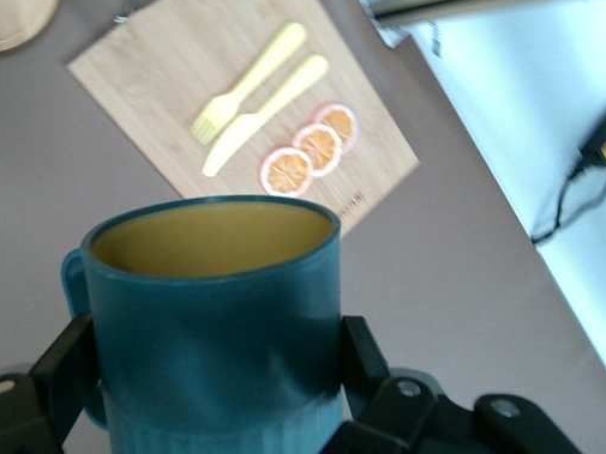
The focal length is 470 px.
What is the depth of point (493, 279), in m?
0.664
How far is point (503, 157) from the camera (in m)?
0.640
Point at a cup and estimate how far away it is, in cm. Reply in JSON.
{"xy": [210, 295], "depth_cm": 10.8}
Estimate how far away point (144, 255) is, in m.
0.161
